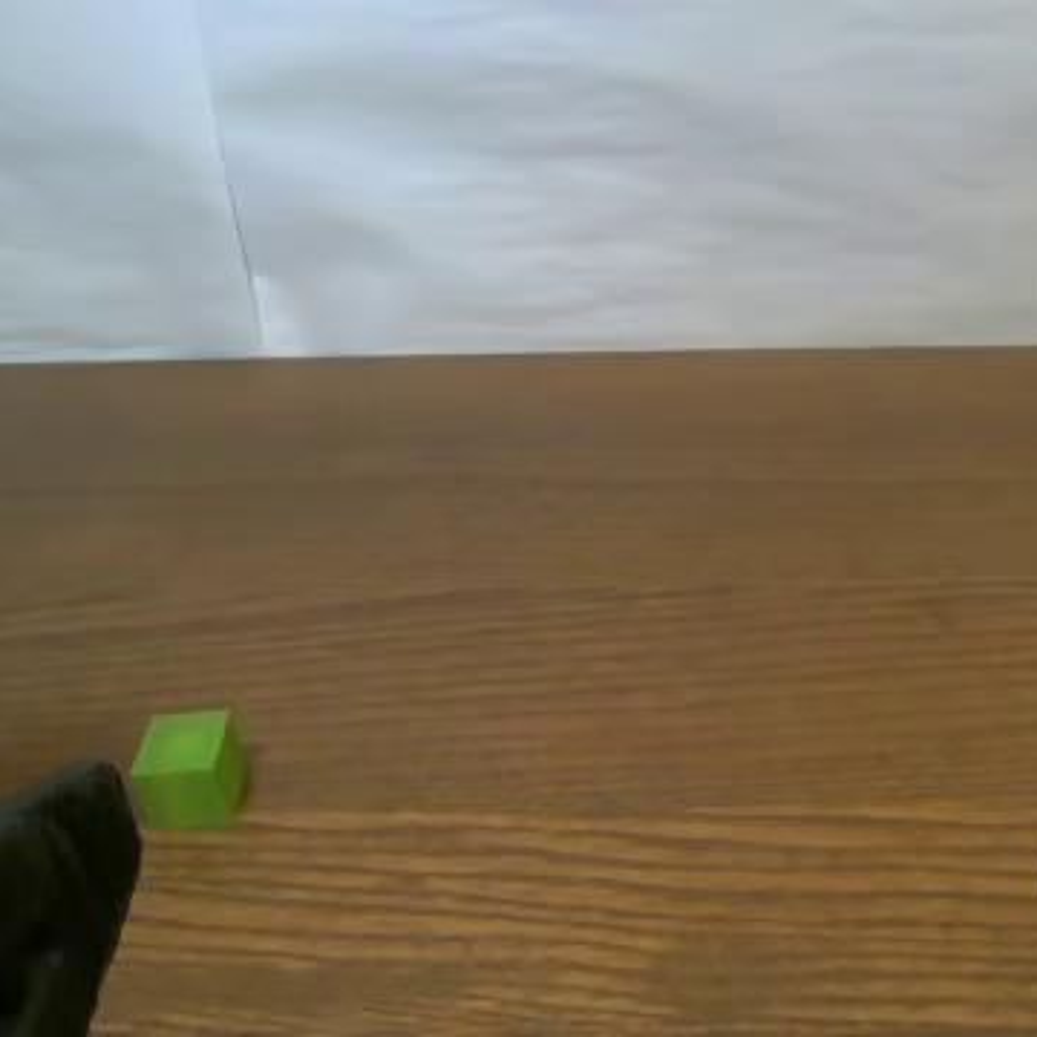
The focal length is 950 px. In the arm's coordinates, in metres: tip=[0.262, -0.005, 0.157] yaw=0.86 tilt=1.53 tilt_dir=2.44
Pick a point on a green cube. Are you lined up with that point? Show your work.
Green cube: pixel (194, 761)
Spot straight below the gripper: below the picture
Offset right in the picture ≈ -0.132 m
Offset up in the picture ≈ 0.144 m
Picture right, in the arm's axes = (cos(yaw), sin(yaw)) = (cos(0.86), sin(0.86)) = (0.652, 0.758)
Picture up, in the arm's axes = (-sin(yaw), cos(yaw)) = (-0.758, 0.652)
Move = offset right * picture right + offset up * picture up = -0.132 * (0.652, 0.758) + 0.144 * (-0.758, 0.652) = (-0.195, -0.006) m
Goal = tip + move = (0.262, -0.005) + (-0.195, -0.006) = (0.067, -0.011) m
Distance to move = sqrt((-0.195)^2 + (-0.006)^2) = 0.195 m
Lined up (within 0.02 m)? 0.195 >= 0.02, so no
